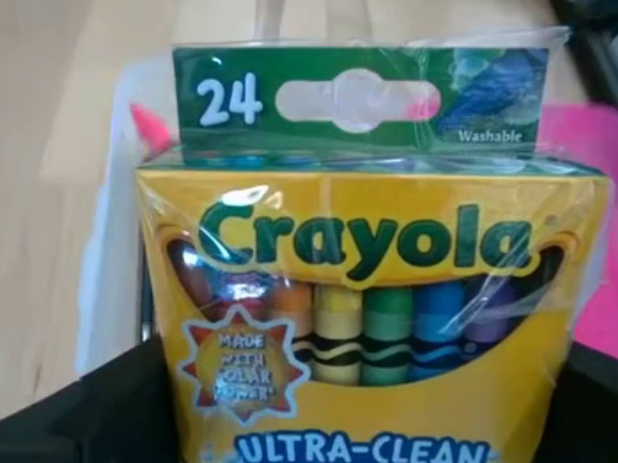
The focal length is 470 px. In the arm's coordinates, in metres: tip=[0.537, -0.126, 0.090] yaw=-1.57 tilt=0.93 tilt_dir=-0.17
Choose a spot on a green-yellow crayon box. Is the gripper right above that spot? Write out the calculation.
Green-yellow crayon box: pixel (369, 291)
Going straight down, the gripper lands at: (352, 341)
Offset right in the image: about -0.010 m (as if seen from straight overhead; perspective puts the point's pixel right of the landing spot)
Offset up in the image: about -0.008 m (as if seen from straight overhead; perspective puts the point's pixel above the landing spot)
Image right, in the arm's axes = (cos(yaw), sin(yaw)) = (cos(-1.57), sin(-1.57)) = (0.001, -1.000)
Image up, in the arm's axes = (-sin(yaw), cos(yaw)) = (1.000, 0.001)
Move = offset right * image right + offset up * image up = -0.010 * (0.001, -1.000) + (-0.008) * (1.000, 0.001) = (-0.008, 0.010) m
Goal = tip + move = (0.537, -0.126) + (-0.008, 0.010) = (0.529, -0.116) m
Length of the move = sqrt((-0.008)^2 + 0.010^2) = 0.013 m
Lined up (within 0.02 m)? 0.013 < 0.02, so yes
